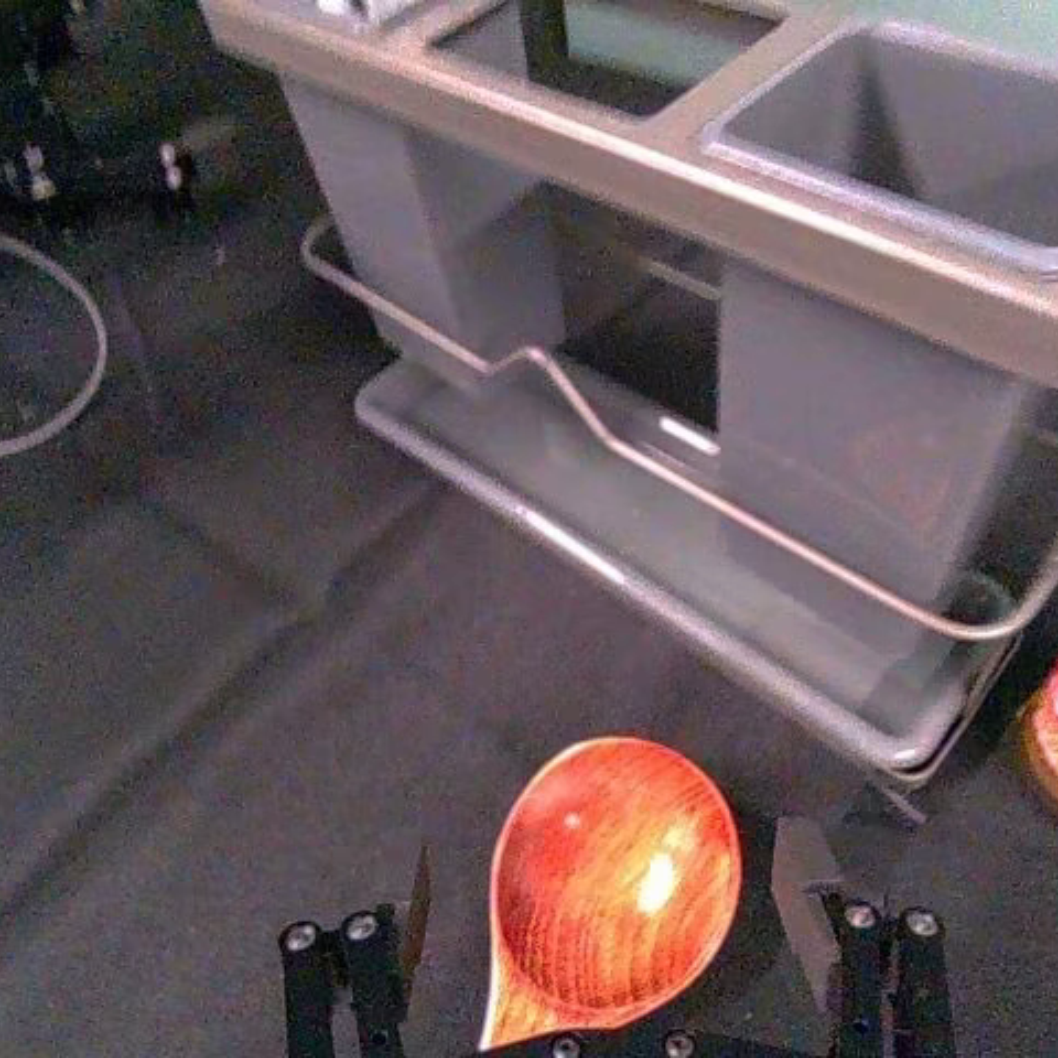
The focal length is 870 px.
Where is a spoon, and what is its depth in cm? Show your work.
Location: (616, 871)
Edge pixels: (493, 889), (737, 904)
Size in pixels = sqrt((737 - 493)**2 + (904 - 889)**2) = 244 px
Actual size ~ 6.1 cm
Distance from the camera = focal length * actual size / size in pixels = 870 * 6.1 / 244 = 21.8 cm
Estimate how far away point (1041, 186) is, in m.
0.155
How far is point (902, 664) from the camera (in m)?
0.238
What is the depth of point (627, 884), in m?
0.224
